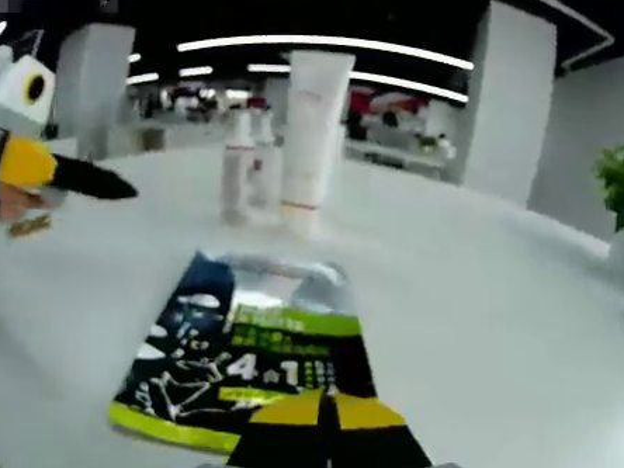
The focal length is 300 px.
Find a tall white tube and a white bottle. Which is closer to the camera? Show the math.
Tall white tube: pixel (321, 75), depth ≈ 23.3 cm
White bottle: pixel (239, 145), depth ≈ 27.8 cm
Compare the depths: 23.3 < 27.8
Closer to the camera: tall white tube
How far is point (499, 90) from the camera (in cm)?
203.1
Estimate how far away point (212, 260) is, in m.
0.21
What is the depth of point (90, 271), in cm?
18.1
